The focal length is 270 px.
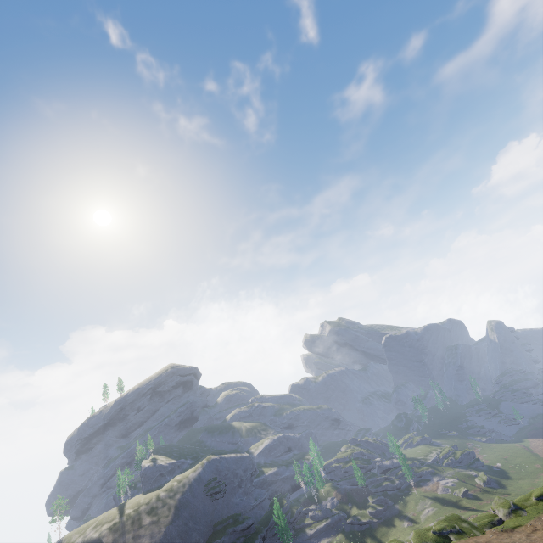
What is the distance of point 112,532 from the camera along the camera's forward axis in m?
76.0

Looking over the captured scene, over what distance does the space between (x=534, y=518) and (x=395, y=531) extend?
49160 millimetres

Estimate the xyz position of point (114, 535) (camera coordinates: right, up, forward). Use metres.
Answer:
(-43.35, -73.19, 75.19)

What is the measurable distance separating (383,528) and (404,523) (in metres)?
6.05

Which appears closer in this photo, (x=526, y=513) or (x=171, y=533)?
(x=526, y=513)

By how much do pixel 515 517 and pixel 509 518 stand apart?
3.10ft

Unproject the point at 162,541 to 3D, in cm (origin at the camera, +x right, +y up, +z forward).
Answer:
(-2964, -7347, 7381)

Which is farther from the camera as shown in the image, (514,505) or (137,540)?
(137,540)

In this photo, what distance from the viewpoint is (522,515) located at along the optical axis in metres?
44.4

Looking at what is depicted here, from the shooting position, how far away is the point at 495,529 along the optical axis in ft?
140

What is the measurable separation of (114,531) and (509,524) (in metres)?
94.3

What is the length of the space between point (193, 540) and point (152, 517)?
13.6 metres

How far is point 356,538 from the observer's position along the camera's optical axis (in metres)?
79.2

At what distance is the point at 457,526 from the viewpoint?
4338 centimetres

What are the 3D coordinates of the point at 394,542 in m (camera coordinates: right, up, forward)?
(20.32, -44.93, 45.00)

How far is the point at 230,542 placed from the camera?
76.8m

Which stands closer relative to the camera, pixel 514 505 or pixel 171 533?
pixel 514 505

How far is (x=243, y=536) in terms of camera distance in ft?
255

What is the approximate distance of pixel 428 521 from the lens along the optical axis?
75.1 meters

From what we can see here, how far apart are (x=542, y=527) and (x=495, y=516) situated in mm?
7144

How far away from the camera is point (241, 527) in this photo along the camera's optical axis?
78.7 metres
